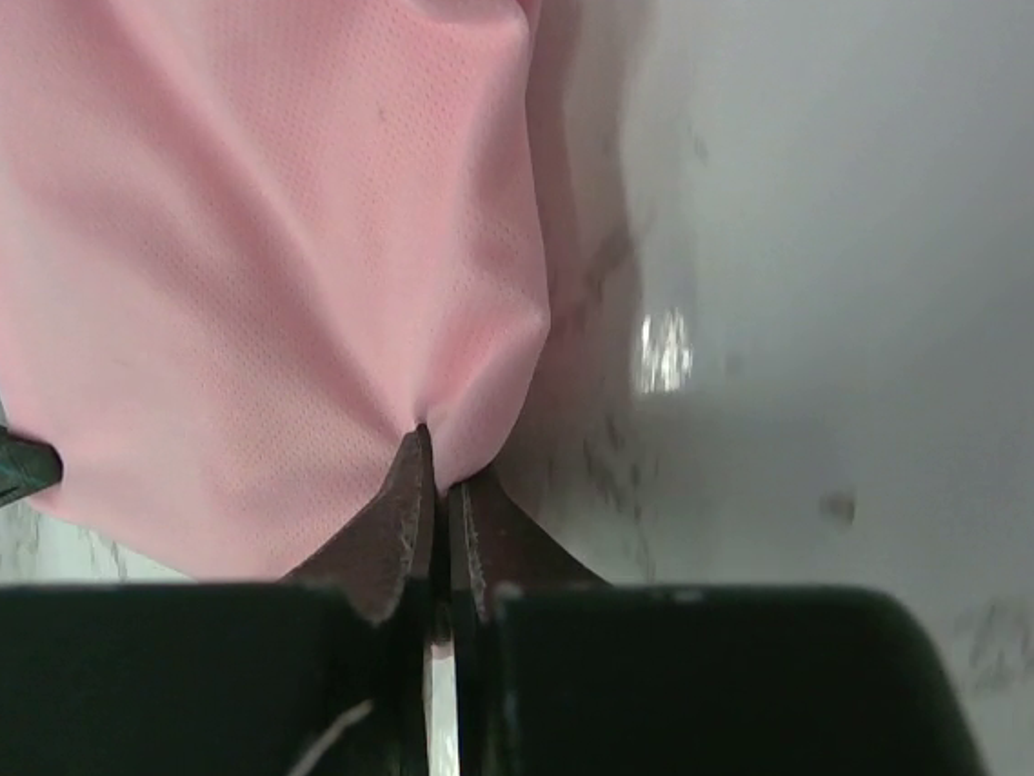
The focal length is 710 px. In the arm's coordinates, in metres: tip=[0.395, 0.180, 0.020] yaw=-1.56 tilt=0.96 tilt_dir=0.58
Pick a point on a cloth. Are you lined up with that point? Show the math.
Cloth: at (215, 149)
Where the gripper would land if lowered straight down: (471, 444)
Gap right in the image ≈ -0.062 m
Gap up in the image ≈ 0.067 m
Image right, in the arm's axes = (cos(yaw), sin(yaw)) = (cos(-1.56), sin(-1.56)) = (0.011, -1.000)
Image up, in the arm's axes = (-sin(yaw), cos(yaw)) = (1.000, 0.011)
Move = gap right · image right + gap up · image up = -0.062 · (0.011, -1.000) + 0.067 · (1.000, 0.011) = (0.066, 0.063) m
Target = tip + move = (0.395, 0.180) + (0.066, 0.063) = (0.461, 0.243) m
Length of the move = √(0.066² + 0.063²) = 0.091 m
Lined up (within 0.02 m)? 0.091 ≥ 0.02, so no
